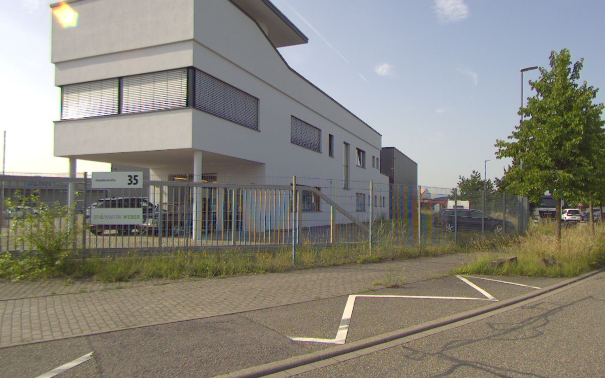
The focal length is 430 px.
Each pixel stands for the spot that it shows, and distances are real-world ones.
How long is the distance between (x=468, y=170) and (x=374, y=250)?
71774 mm

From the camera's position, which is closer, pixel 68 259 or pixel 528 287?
pixel 528 287

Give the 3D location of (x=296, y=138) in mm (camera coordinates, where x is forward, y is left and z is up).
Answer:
(26388, 356, 2970)

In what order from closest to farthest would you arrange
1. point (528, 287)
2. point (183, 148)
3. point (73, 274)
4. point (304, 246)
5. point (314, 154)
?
point (528, 287) < point (73, 274) < point (304, 246) < point (183, 148) < point (314, 154)

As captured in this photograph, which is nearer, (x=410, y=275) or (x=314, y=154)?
(x=410, y=275)

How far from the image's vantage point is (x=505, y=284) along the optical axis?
8.05 meters

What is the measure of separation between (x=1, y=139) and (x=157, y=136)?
23814mm

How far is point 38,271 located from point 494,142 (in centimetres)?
1219

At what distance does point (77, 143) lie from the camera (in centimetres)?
1871

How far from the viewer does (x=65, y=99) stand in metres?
19.3

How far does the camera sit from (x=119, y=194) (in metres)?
10.8

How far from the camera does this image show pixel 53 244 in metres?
9.00

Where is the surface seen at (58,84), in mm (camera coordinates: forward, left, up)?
(19490, 11008, 4527)

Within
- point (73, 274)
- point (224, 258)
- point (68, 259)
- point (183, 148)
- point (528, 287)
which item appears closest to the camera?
point (528, 287)

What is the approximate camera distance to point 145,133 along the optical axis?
56.7ft

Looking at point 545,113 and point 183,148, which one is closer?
point 545,113

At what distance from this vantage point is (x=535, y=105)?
12040 millimetres

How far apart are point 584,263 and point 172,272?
10.1 metres

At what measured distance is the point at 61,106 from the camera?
19.3 meters

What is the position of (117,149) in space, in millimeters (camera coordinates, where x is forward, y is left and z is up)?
(17817, 7658, 1565)

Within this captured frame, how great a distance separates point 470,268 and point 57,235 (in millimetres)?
8909

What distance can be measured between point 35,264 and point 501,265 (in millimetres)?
10177

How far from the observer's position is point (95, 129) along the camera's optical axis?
18.4 metres
